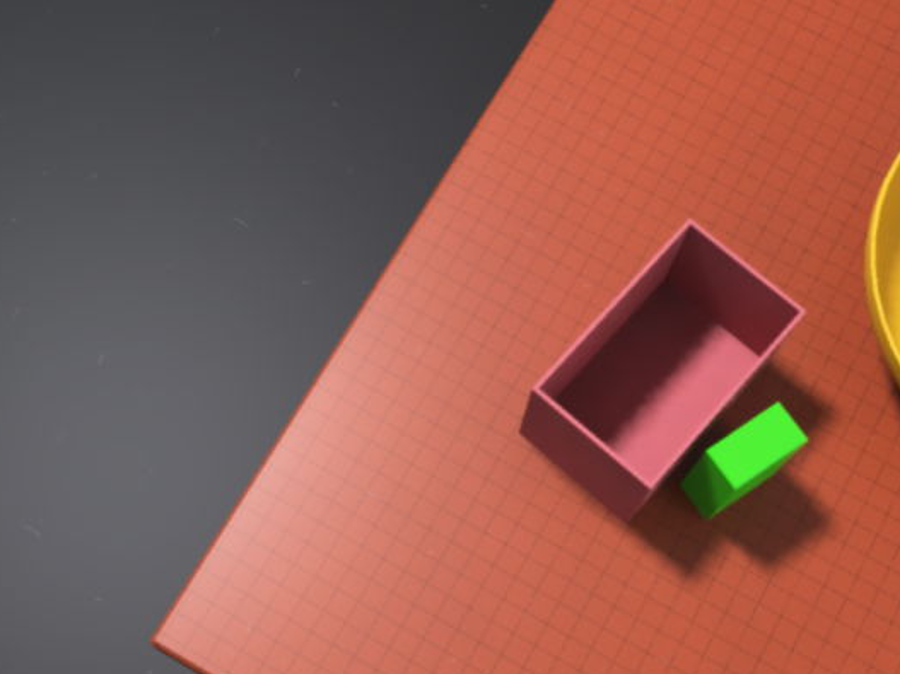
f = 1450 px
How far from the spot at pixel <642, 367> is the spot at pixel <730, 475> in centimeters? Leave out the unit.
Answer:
9.6
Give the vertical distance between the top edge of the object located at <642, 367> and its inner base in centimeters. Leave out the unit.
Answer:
6.8
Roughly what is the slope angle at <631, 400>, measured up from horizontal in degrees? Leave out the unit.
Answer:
0
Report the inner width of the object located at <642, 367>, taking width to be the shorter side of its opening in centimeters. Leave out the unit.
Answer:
6.4
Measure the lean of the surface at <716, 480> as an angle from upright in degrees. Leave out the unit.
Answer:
1
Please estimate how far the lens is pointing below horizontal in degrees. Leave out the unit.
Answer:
70
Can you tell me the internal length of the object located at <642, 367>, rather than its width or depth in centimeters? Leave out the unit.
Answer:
10.8
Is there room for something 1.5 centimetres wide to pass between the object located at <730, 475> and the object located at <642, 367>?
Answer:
No.
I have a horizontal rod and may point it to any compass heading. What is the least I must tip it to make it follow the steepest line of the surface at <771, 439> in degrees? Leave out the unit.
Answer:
0
